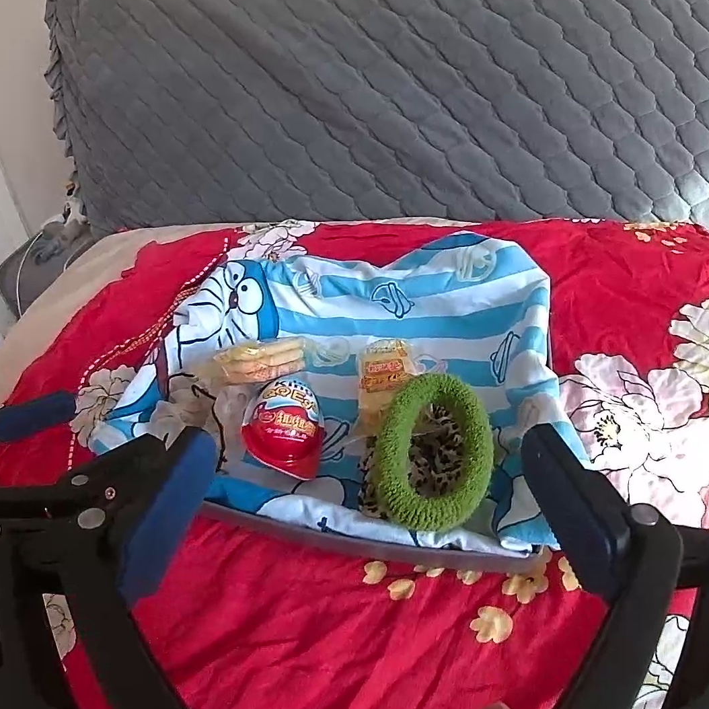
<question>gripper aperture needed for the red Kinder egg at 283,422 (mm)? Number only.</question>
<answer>50</answer>
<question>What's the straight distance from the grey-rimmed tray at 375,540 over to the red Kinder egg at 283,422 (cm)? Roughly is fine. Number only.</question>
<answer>9</answer>
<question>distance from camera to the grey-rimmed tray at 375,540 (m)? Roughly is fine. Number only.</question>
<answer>0.19</answer>
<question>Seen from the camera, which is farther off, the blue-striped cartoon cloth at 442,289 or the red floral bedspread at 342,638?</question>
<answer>blue-striped cartoon cloth</answer>
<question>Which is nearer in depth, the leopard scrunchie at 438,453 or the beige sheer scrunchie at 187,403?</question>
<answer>leopard scrunchie</answer>
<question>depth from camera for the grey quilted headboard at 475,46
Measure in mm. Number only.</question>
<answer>431</answer>
